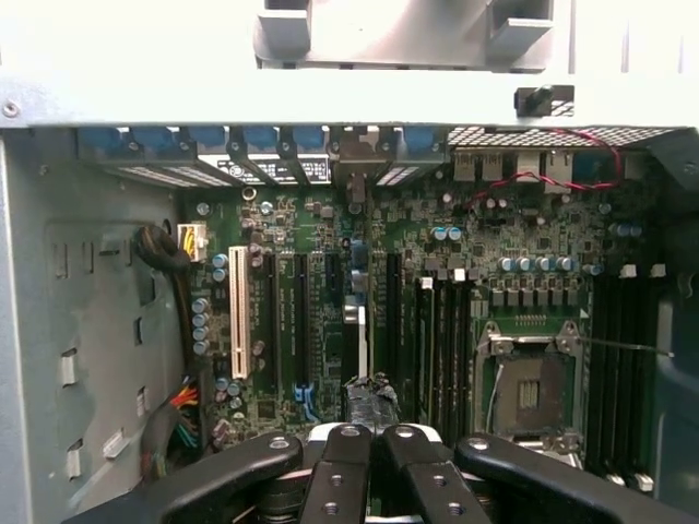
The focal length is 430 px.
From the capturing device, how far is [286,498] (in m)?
0.093

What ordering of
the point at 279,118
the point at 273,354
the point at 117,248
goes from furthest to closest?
the point at 273,354, the point at 117,248, the point at 279,118

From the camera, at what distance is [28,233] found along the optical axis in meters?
0.148

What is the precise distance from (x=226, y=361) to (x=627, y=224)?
0.942 feet

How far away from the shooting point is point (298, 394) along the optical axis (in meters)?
0.287

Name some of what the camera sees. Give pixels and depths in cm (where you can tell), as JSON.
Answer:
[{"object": "thin red wire", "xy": [600, 186]}, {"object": "silver processor socket", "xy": [529, 386], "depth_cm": 29.8}, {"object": "gpu", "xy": [370, 399]}, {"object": "motherboard", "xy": [524, 239], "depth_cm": 29.1}]

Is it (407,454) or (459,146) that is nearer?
(407,454)

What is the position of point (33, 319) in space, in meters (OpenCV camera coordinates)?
(-0.111, 0.018, 0.150)

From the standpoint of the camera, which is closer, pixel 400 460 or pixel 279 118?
pixel 400 460

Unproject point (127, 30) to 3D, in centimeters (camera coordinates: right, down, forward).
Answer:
(-14.8, -15.8, 28.4)

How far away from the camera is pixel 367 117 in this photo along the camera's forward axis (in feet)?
0.439

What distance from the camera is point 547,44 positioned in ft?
0.977

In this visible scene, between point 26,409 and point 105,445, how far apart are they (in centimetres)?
5.8

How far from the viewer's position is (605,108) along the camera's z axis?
13.7 cm

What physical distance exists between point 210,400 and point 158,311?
0.070m

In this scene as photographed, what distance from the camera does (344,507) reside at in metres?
0.076

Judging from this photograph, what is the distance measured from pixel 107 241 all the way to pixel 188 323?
0.331 feet

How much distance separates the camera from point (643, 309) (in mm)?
295
